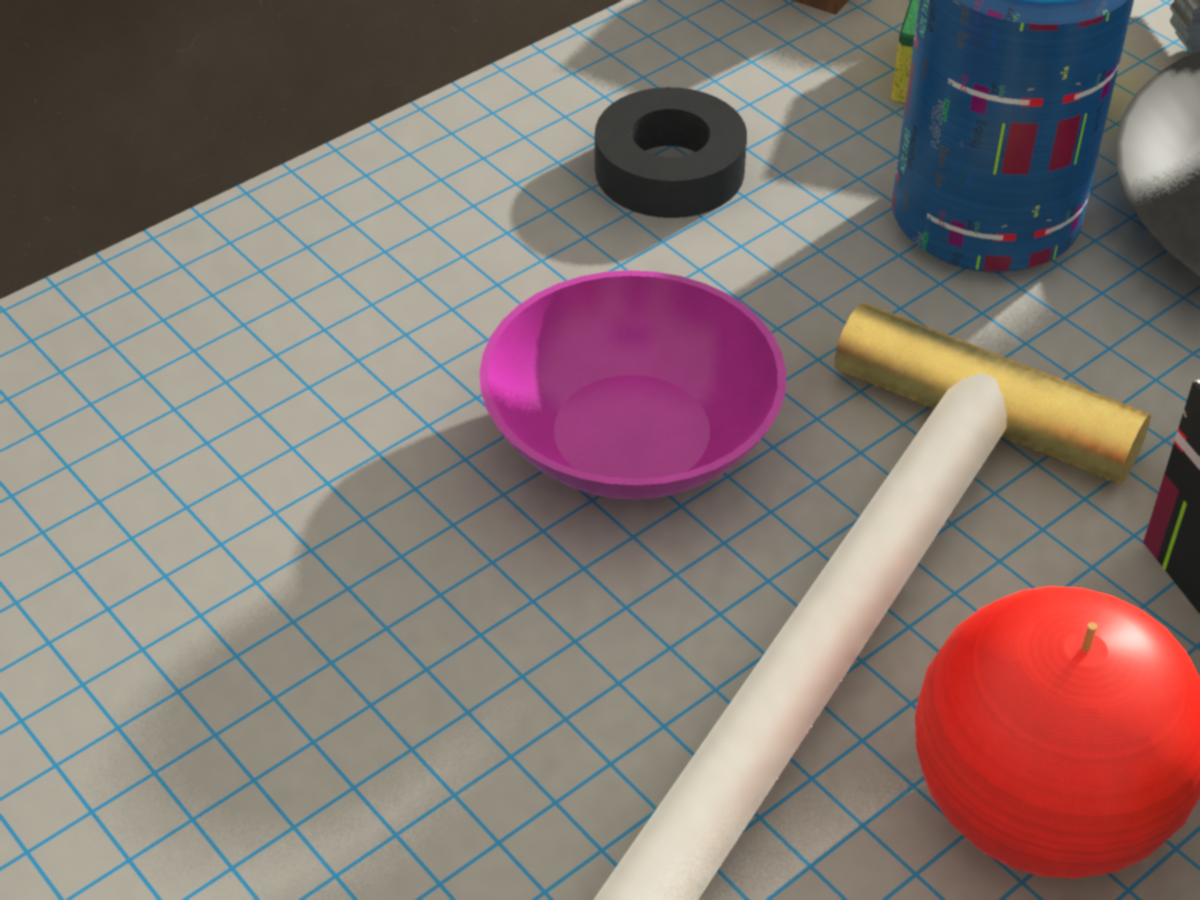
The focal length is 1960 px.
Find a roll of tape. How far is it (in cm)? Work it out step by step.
Pixel: (670, 176)
Edge pixels: (595, 152), (745, 152)
Apparent span = 745 - 595 = 150 px
True span ≈ 6.0 cm
Depth = focal length · true span / apparent span = 1960 · 6.0 / 150 = 78.4 cm
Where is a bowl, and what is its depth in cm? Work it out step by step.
Pixel: (632, 382)
Edge pixels: (482, 394), (785, 374)
Apparent span = √((785 - 482)² + (394 - 374)²) = 304 px
True span ≈ 10.5 cm
Depth = focal length · true span / apparent span = 1960 · 10.5 / 304 = 67.7 cm
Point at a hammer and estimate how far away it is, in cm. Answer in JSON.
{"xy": [866, 574], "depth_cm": 62.7}
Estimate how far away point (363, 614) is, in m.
0.647
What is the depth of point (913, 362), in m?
0.698
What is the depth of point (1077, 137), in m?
0.717
